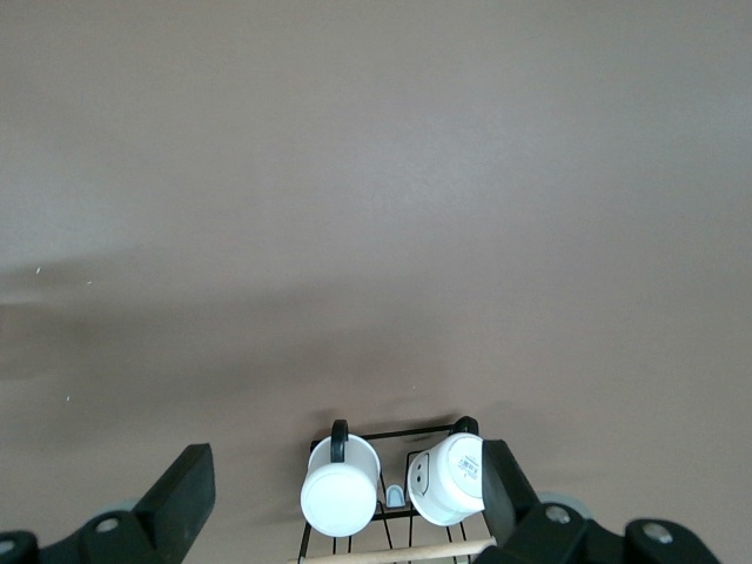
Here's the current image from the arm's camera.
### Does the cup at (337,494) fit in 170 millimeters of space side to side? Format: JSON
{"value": true}

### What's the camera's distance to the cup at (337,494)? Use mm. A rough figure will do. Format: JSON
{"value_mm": 499}

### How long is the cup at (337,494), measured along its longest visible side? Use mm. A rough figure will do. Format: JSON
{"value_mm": 115}

